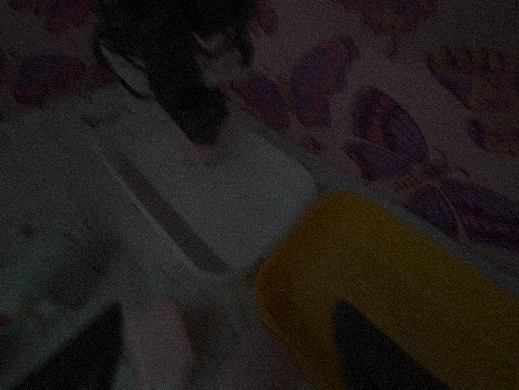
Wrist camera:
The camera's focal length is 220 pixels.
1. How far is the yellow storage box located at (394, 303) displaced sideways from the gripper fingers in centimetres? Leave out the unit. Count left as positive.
-23.8
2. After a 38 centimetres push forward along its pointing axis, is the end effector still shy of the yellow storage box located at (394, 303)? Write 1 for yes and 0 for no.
0
